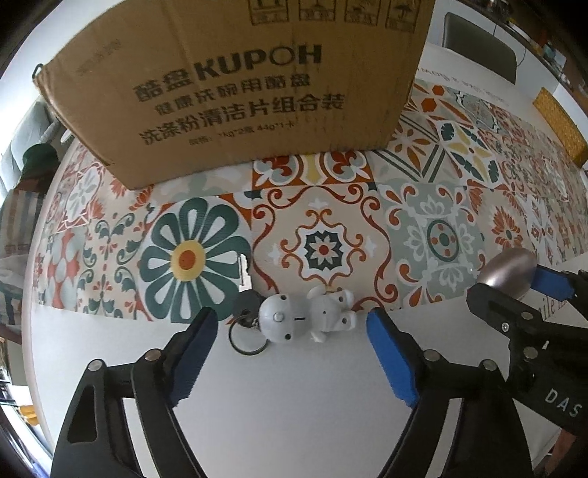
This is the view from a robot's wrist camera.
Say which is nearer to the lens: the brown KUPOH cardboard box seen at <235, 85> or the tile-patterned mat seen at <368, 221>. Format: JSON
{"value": "brown KUPOH cardboard box"}

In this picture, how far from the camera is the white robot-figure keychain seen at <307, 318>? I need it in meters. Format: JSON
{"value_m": 0.105}

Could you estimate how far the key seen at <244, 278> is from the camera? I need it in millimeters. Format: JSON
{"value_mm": 136}

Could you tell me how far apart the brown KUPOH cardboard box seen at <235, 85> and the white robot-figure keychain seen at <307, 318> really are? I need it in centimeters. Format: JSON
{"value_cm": 12.9}

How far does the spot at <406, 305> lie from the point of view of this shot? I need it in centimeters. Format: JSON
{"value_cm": 12.6}

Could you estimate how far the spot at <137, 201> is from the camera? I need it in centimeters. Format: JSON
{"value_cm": 16.5}

